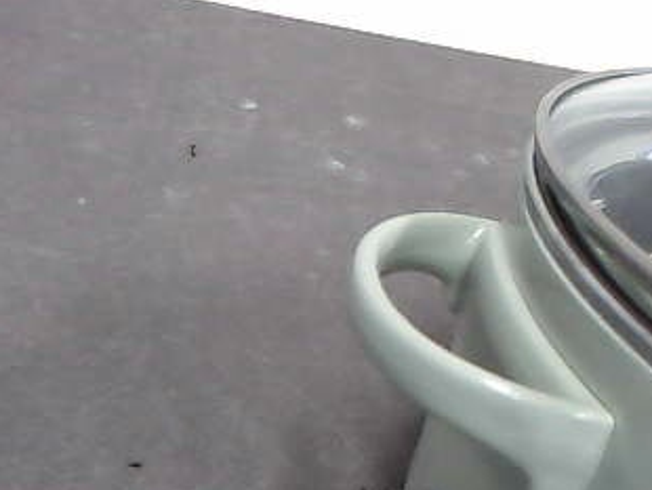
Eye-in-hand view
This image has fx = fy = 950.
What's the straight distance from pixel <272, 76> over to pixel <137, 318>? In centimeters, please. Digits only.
29.3
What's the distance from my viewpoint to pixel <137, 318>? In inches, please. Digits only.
14.7
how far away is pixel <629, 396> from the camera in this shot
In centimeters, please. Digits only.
16.1
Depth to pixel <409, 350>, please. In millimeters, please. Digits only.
175
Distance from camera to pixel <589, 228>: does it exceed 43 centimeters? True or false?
False.
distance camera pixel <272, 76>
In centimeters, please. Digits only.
63.0
